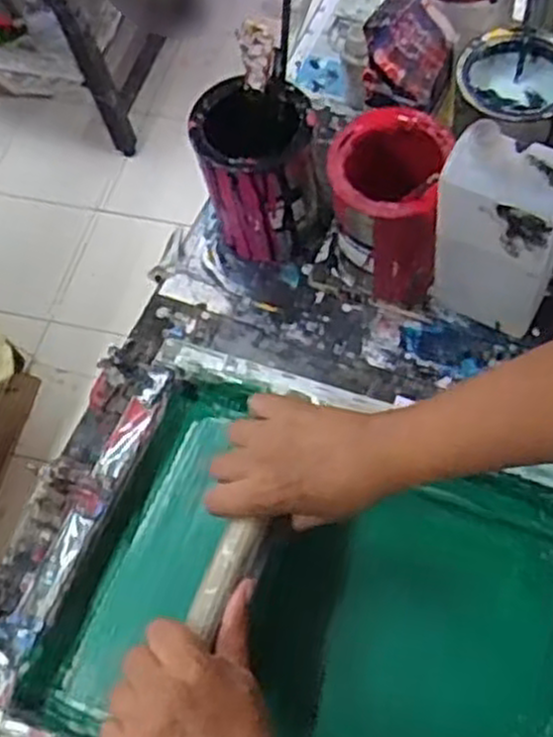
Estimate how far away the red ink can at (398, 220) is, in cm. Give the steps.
Endpoints: (406, 107), (376, 299)
True size ≈ 17.9 cm
Apparent size = √((406 - 376)² + (299 - 107)²) = 194 px
Focal length ≈ 790 px
Distance = focal length · true size / apparent size = 790 · 17.9 / 194 = 72.9 cm
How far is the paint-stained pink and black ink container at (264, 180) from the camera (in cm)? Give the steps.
Endpoints: (272, 78), (272, 264)
True size ≈ 17.8 cm
Apparent size = 264 - 78 = 186 px
Distance = focal length · true size / apparent size = 790 · 17.8 / 186 = 75.6 cm
